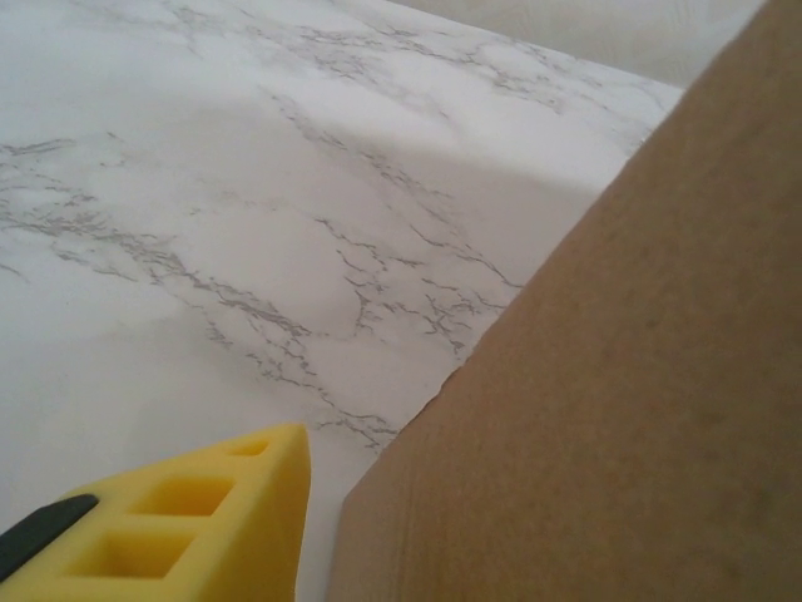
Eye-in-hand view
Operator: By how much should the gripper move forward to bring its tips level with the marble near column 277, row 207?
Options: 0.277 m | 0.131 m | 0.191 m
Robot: 0.131 m
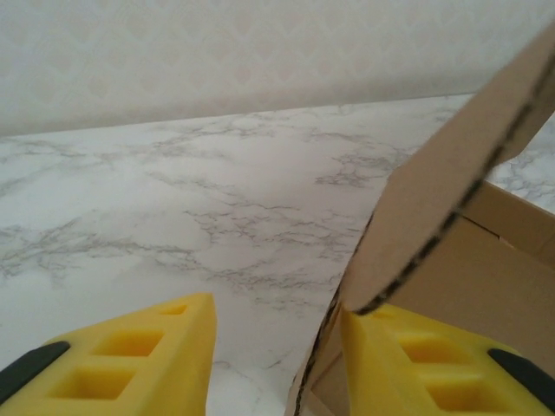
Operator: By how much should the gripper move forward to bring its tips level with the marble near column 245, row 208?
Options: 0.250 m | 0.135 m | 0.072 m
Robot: 0.250 m
